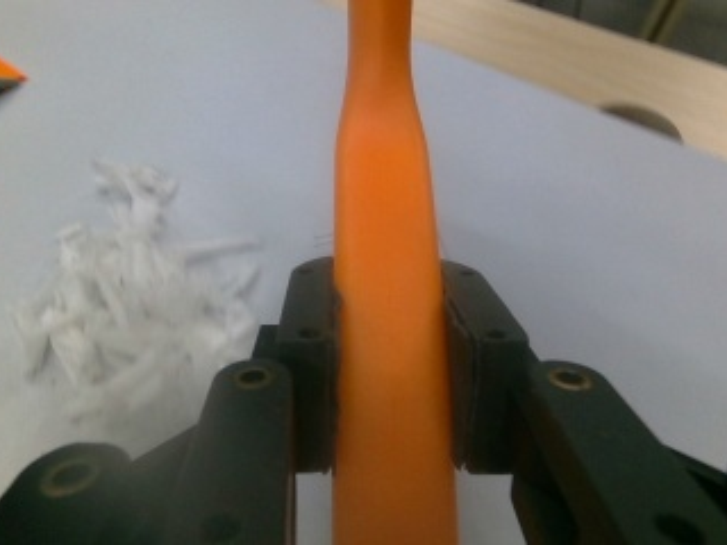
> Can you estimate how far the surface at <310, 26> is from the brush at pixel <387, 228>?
25.6 cm.
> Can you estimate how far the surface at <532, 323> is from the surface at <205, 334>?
12.8 cm.
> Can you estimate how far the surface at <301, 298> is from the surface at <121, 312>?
13.8 cm.
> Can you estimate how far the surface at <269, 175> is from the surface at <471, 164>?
9.7 cm.
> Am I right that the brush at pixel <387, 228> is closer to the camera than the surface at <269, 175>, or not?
Yes.
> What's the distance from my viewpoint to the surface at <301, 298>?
9.2 cm.
